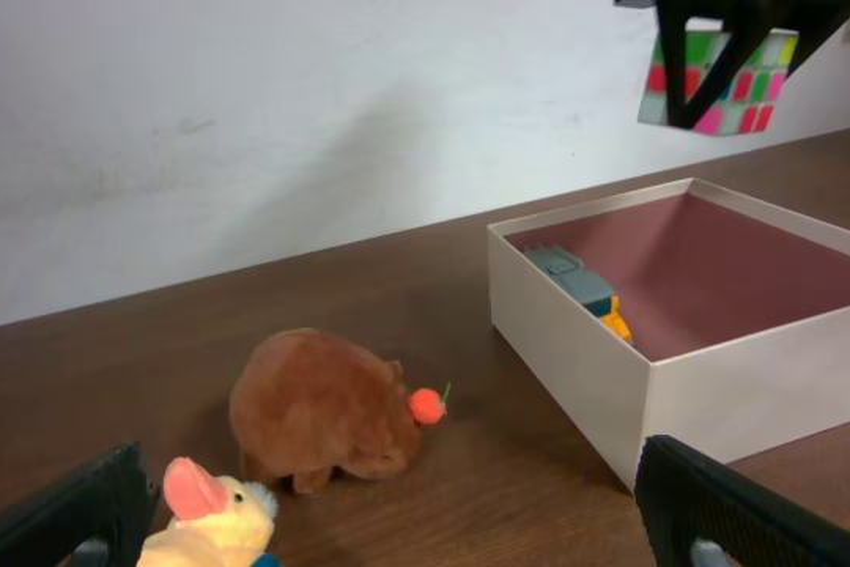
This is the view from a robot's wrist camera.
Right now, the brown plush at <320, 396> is 0.195 m from the gripper tips.
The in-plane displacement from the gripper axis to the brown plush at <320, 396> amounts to 0.044 m left and 0.108 m down.
